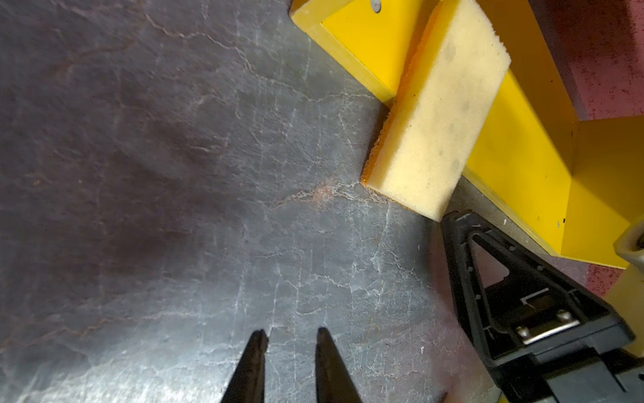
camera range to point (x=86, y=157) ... 0.091 m
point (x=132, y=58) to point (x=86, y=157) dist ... 0.039 m
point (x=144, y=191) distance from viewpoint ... 0.104 m
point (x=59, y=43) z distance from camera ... 0.083 m
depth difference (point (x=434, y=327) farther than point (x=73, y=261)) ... 0.167 m
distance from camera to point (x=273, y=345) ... 0.151 m
